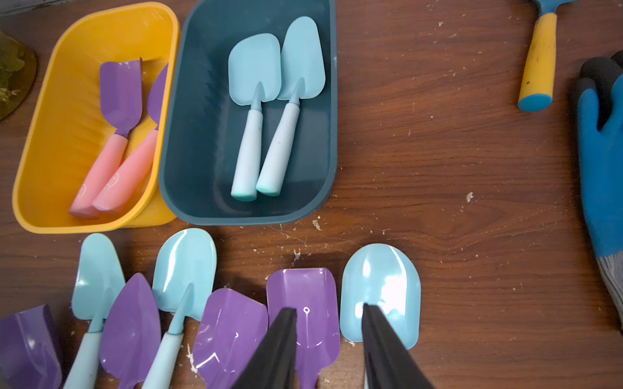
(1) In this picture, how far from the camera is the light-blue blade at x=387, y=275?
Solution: about 0.207 m
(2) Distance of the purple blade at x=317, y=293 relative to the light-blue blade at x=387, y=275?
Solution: about 0.069 m
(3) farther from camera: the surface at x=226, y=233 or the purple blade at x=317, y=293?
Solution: the surface at x=226, y=233
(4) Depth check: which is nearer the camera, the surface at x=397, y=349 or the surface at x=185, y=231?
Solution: the surface at x=397, y=349
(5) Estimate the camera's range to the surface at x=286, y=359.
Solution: about 0.080 m
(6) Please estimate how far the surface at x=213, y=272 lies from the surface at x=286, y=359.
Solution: about 0.181 m
